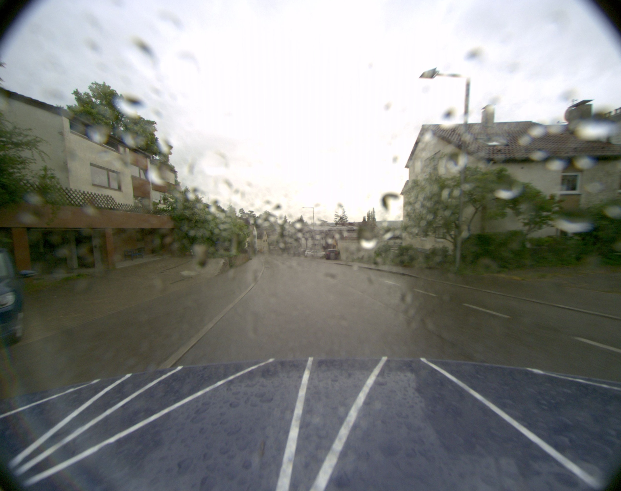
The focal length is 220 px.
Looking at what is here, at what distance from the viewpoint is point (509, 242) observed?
29.1 feet

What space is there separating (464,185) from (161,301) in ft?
40.0

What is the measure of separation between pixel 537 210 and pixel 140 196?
76.9 ft

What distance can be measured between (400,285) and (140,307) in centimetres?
889

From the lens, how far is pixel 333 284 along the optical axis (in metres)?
9.80

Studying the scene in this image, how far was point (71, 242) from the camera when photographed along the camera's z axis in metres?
11.4

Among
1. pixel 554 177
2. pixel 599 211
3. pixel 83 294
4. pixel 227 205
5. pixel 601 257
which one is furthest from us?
pixel 227 205

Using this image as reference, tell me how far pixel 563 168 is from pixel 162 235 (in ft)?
87.1

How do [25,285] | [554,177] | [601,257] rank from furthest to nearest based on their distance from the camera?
[554,177] > [601,257] > [25,285]

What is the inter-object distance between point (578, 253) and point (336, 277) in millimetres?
10290

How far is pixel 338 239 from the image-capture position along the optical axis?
36469 mm

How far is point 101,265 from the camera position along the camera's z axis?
1154cm

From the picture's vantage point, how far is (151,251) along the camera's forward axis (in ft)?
58.9

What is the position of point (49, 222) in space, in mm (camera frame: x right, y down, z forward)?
(-9708, -931, 8070)

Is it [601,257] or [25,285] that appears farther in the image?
[601,257]

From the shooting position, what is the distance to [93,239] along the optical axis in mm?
11386

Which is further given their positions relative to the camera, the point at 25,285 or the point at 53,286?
the point at 53,286

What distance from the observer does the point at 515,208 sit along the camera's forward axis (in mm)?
9680

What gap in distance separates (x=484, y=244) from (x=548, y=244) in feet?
9.73

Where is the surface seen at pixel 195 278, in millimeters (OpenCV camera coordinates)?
(-6618, 1731, 12467)

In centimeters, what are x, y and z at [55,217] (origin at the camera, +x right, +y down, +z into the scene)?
(-967, -114, 824)

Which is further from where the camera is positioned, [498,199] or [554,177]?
[554,177]

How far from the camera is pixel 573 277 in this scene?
7569 mm
